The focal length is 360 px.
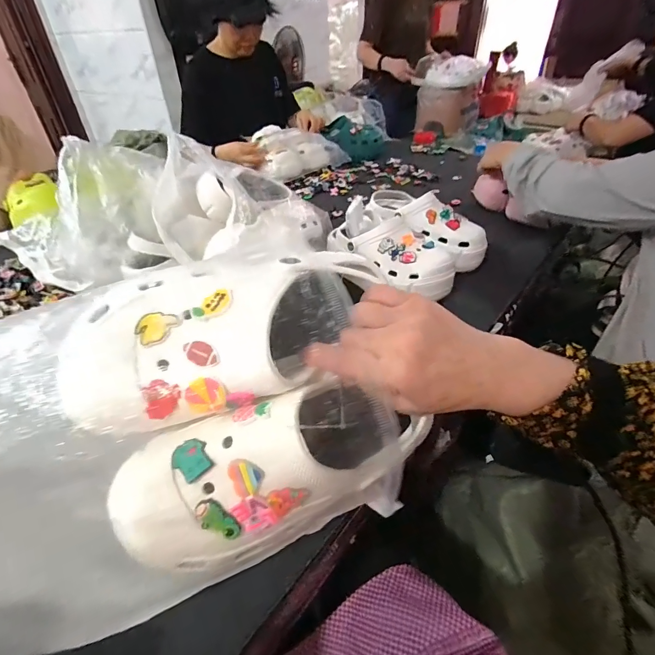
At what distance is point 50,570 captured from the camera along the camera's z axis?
0.767ft

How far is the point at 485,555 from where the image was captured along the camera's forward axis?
0.78 metres

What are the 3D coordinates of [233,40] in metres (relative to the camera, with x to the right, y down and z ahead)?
(-0.339, -1.035, 1.315)

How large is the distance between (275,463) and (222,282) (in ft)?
0.42

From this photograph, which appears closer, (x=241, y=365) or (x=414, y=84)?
(x=241, y=365)

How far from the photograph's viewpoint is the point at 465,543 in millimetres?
806

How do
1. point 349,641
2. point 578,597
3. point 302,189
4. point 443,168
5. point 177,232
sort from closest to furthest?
point 349,641 → point 177,232 → point 578,597 → point 302,189 → point 443,168

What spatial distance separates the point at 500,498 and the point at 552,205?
1.973 feet

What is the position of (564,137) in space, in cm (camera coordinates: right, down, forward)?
(111.1, -89.0, 171.2)

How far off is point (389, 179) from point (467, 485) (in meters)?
0.91

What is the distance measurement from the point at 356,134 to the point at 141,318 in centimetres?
131.9

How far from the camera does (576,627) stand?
0.68m

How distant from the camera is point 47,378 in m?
0.22

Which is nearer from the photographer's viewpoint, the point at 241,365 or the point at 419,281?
the point at 241,365

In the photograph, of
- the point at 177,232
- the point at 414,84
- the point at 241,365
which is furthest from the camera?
the point at 414,84

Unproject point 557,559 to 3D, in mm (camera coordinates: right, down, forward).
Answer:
(444, 447, 703)

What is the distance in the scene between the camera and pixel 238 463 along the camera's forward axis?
0.23 metres

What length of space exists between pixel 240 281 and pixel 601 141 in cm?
206.0

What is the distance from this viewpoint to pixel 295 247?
30.7 cm

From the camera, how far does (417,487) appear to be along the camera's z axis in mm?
857

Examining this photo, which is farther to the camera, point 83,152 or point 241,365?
point 83,152

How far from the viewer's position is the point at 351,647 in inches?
18.90

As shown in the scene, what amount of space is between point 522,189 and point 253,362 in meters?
0.73
